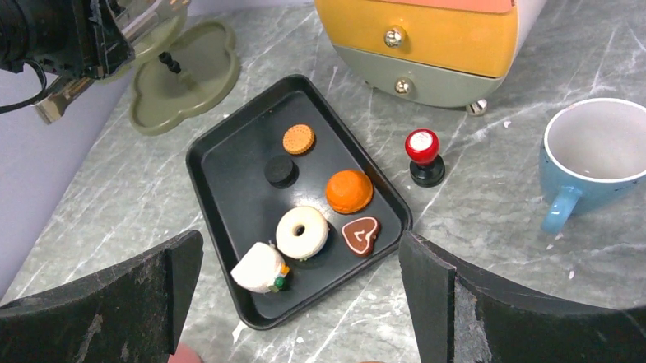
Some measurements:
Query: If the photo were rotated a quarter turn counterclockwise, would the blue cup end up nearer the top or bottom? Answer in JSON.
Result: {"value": "top"}
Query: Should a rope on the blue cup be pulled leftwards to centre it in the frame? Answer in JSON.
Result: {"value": "yes"}
